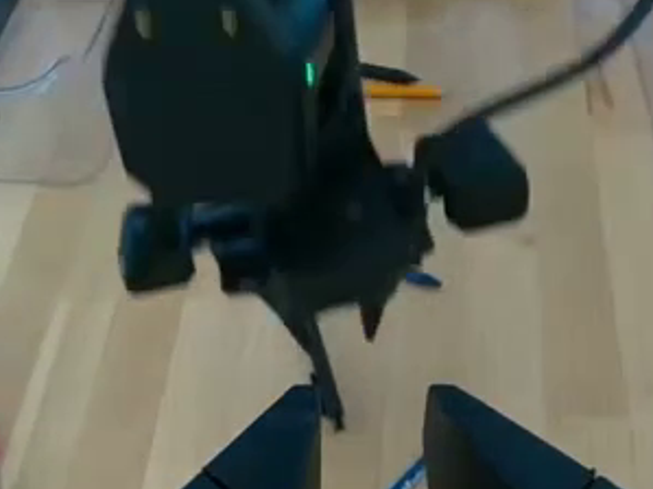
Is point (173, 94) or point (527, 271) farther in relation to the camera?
point (527, 271)

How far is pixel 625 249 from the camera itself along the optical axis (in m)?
0.479

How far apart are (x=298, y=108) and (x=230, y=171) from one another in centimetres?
2.9

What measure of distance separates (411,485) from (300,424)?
0.330 m

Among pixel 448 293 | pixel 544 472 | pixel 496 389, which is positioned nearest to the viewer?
pixel 544 472

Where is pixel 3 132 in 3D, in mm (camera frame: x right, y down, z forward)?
(-250, -86, 546)

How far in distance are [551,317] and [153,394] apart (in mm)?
260

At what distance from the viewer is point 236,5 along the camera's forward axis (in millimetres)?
193

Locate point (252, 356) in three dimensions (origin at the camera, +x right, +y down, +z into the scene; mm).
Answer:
(-49, 74, 457)

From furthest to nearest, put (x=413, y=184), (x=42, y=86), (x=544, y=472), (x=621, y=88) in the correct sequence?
1. (x=621, y=88)
2. (x=42, y=86)
3. (x=413, y=184)
4. (x=544, y=472)

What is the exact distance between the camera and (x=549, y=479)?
7.3cm

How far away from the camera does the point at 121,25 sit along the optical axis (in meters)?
0.198

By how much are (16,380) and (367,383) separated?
23.5cm

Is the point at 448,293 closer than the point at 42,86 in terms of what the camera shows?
Yes

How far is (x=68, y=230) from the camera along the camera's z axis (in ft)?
1.758

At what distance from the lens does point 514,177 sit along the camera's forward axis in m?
0.316

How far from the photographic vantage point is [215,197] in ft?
0.738

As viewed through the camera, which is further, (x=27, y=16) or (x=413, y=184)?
(x=27, y=16)

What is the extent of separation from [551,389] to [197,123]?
301mm

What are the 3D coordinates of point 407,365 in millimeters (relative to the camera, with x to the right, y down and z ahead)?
(50, 77, 442)

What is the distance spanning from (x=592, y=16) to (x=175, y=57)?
51.7 centimetres

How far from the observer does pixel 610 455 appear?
0.397 metres

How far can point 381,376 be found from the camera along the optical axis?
440mm
